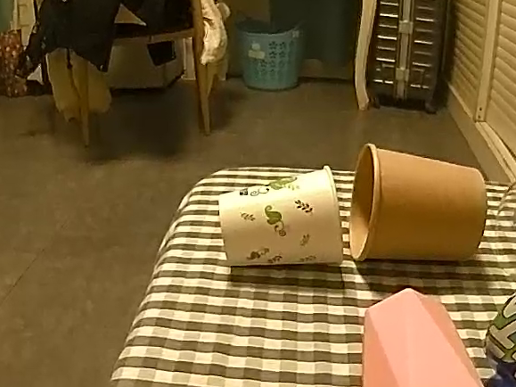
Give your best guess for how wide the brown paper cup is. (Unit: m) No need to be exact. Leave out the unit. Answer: 0.07
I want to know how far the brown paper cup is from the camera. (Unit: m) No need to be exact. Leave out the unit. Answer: 0.36
